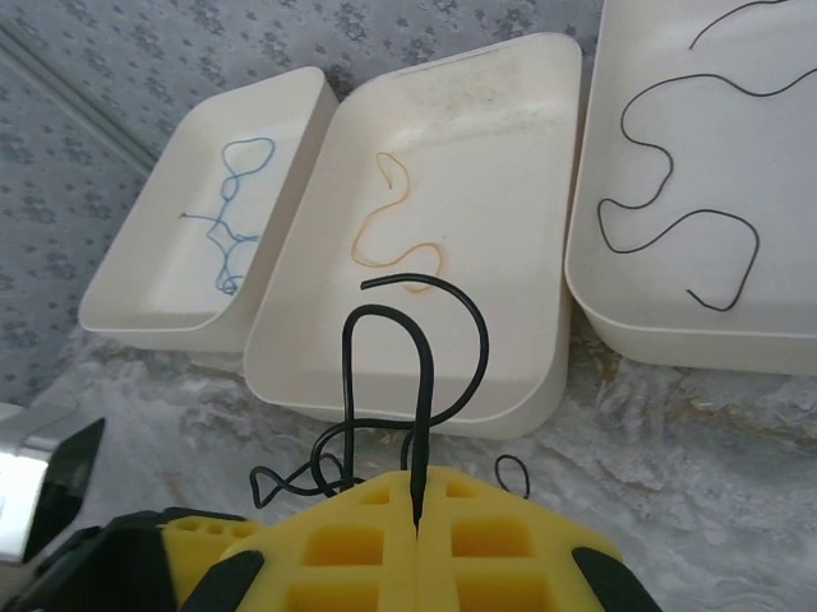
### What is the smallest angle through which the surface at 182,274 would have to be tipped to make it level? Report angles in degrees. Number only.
1

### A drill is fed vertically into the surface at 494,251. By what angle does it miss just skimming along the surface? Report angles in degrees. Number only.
89

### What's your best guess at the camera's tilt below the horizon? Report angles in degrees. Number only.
51

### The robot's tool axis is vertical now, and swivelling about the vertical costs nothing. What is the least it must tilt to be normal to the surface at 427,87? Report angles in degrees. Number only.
84

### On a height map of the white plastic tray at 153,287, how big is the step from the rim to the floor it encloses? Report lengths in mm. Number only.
74

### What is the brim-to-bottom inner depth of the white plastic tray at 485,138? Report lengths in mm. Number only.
73

